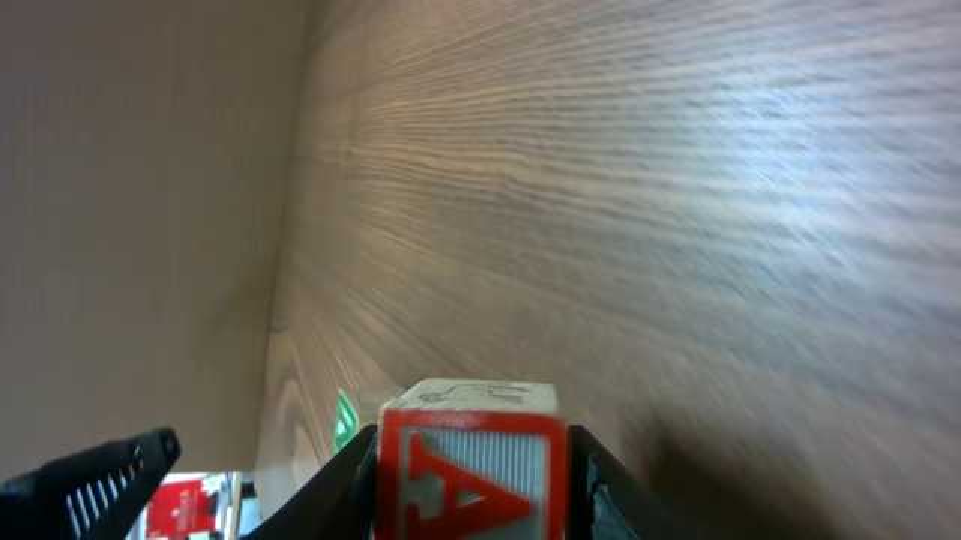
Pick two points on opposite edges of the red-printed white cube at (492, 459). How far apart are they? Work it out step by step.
Real size ≈ 3.0 cm
Endpoints: (379, 459), (565, 459)
Size in pixels = 565 − 379 = 186 px
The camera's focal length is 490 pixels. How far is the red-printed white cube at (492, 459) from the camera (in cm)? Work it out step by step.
Distance from the camera = focal length × real size ÷ size in pixels = 490 × 3.0 ÷ 186 = 7.9 cm
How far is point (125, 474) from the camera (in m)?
0.197
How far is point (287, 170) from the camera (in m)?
0.545
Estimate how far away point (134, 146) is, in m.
0.484
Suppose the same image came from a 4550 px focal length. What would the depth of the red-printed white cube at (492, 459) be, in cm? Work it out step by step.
Distance from the camera = focal length × real size ÷ size in pixels = 4550 × 3.0 ÷ 186 = 73.4 cm
